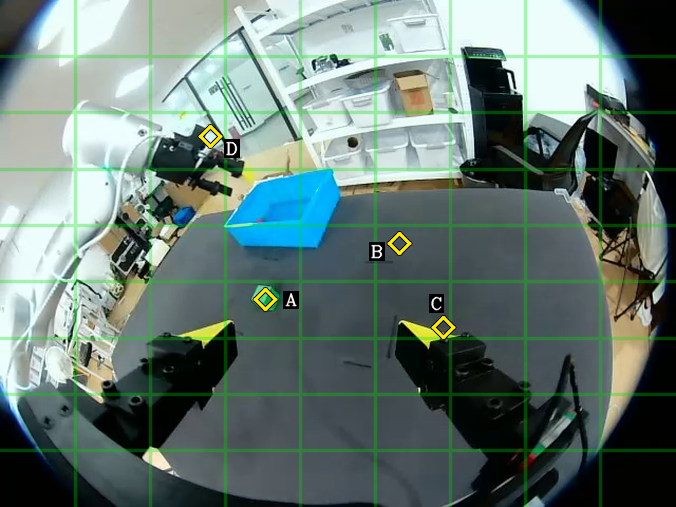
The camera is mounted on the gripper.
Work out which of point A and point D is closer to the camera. Point A.
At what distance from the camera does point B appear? 35.0 cm.
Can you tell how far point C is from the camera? 23.4 cm.
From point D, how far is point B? 457.8 cm.
